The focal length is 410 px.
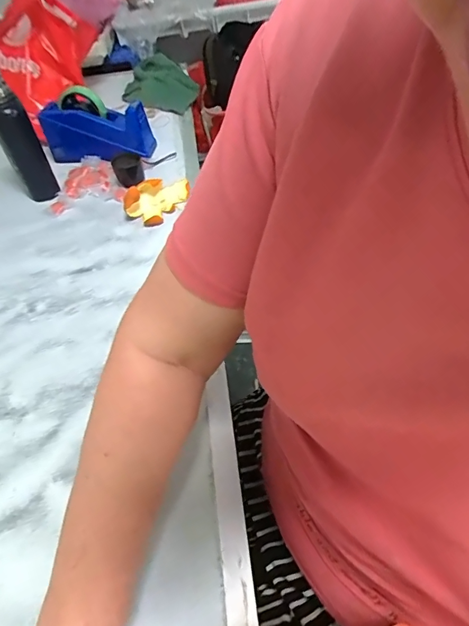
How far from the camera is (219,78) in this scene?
3.331ft

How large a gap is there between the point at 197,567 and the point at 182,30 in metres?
1.387

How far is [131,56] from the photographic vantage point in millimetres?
1223

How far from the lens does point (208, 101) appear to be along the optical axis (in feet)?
3.380

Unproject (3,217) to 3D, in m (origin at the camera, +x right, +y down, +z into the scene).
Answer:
(-0.407, -0.168, 0.726)

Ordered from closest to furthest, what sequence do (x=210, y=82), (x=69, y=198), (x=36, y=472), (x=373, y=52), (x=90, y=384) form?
(x=373, y=52), (x=36, y=472), (x=90, y=384), (x=69, y=198), (x=210, y=82)

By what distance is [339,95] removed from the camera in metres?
0.178

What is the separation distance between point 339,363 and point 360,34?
152 millimetres

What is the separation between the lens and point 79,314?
1.835ft

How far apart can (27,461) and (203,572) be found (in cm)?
21.3

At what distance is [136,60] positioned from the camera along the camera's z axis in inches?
47.12

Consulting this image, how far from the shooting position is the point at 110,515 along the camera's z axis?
0.287 meters

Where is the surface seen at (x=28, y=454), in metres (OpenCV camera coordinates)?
(-0.217, 0.149, 0.433)

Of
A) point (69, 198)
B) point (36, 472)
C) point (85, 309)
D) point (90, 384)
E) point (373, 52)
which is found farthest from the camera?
point (69, 198)

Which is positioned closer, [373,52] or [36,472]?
[373,52]

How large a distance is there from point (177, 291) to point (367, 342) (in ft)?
0.455

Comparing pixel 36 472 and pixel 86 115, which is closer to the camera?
pixel 36 472

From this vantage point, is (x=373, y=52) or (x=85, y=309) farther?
(x=85, y=309)

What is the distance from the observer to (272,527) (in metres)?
0.466

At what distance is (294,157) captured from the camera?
197 millimetres

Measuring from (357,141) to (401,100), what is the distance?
22 mm

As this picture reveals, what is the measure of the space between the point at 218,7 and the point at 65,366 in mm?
1231

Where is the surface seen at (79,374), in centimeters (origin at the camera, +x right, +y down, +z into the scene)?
(-18.6, 7.4, 49.4)
